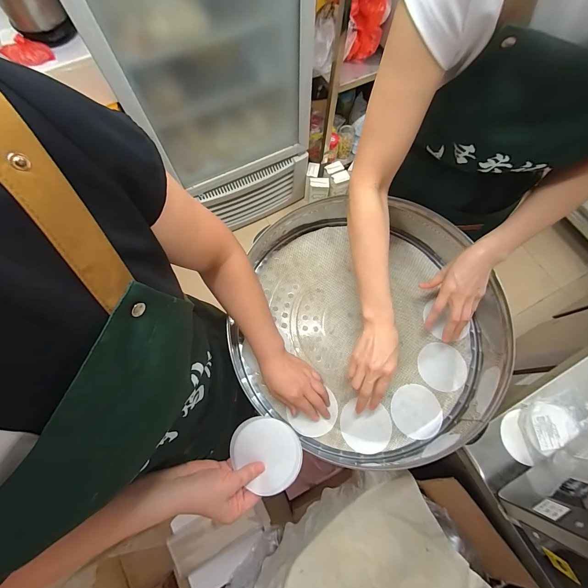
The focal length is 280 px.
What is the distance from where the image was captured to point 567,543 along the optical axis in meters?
0.376

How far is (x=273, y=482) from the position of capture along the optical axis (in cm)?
38.9

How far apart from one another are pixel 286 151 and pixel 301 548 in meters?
1.450

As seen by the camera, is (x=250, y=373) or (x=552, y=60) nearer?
(x=552, y=60)

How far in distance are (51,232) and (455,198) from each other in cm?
61.2

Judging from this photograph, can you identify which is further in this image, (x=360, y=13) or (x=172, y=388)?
(x=360, y=13)

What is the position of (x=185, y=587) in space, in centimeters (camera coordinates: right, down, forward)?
(-34.8, 93.8, 90.9)

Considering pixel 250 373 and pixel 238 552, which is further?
pixel 238 552

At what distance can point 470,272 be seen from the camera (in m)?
0.483

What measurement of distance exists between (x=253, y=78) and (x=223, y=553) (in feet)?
5.641

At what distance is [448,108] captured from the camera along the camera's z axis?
0.388 m

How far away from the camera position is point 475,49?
1.005ft

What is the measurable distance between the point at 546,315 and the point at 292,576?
158.9cm

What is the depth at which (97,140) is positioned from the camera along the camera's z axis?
194mm

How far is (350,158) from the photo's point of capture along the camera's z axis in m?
1.650

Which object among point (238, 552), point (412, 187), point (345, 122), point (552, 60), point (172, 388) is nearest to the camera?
point (172, 388)

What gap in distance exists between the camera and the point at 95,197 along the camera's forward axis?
0.199 meters

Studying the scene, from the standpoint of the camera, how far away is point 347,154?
1.638 m

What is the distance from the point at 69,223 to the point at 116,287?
0.052 metres

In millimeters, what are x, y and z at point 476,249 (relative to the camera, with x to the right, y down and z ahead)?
(309, -75, 481)

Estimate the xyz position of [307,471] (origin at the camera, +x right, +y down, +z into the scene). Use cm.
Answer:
(5.0, 63.5, 101.7)

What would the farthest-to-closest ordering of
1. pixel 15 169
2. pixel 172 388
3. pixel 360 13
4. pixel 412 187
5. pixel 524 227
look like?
pixel 360 13 → pixel 412 187 → pixel 524 227 → pixel 172 388 → pixel 15 169

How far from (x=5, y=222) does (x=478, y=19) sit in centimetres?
42.1
